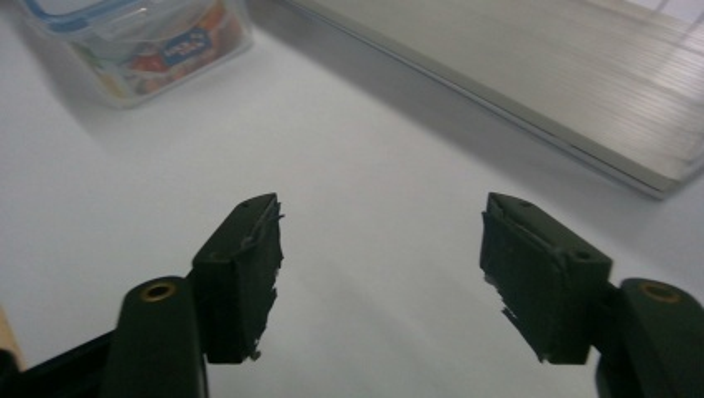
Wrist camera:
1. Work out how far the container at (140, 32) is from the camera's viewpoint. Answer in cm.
around 21.3 cm
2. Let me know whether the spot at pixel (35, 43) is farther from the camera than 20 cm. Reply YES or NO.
YES
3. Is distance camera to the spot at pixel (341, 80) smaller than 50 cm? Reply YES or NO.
YES
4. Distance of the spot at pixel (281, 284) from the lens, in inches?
around 7.0 in
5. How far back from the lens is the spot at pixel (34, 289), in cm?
around 18.1 cm
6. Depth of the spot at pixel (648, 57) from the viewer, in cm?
around 23.5 cm
